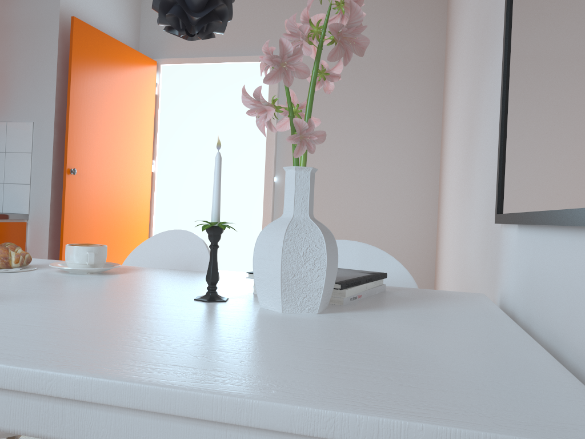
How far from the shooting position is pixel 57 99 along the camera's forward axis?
3.00 meters

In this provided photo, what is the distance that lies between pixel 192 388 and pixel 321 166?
313 centimetres

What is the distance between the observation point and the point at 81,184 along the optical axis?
10.1 ft

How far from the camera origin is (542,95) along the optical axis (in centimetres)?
80

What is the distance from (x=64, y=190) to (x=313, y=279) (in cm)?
250

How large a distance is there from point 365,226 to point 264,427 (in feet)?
10.1

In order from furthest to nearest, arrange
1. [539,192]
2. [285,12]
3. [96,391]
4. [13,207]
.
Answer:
[285,12], [13,207], [539,192], [96,391]

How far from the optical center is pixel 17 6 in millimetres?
3053

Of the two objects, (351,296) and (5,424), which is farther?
(351,296)

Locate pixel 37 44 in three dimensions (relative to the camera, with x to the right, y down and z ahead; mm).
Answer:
(-1430, -1010, 3017)

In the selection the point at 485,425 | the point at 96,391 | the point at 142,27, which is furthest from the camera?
the point at 142,27

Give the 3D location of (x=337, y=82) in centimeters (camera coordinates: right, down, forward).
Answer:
(42, -91, 350)

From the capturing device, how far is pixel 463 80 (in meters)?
2.12

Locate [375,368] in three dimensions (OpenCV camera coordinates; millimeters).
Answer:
(104, 164, 536)

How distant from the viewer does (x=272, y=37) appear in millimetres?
3615

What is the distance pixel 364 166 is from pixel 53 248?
2044 mm

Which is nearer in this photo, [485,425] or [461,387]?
[485,425]

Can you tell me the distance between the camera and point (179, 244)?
5.03 feet

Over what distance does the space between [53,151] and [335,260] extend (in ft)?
8.49

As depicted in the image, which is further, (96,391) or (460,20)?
(460,20)

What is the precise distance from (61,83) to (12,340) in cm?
280

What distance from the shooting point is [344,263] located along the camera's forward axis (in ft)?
4.43

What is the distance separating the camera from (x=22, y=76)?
3.04 metres
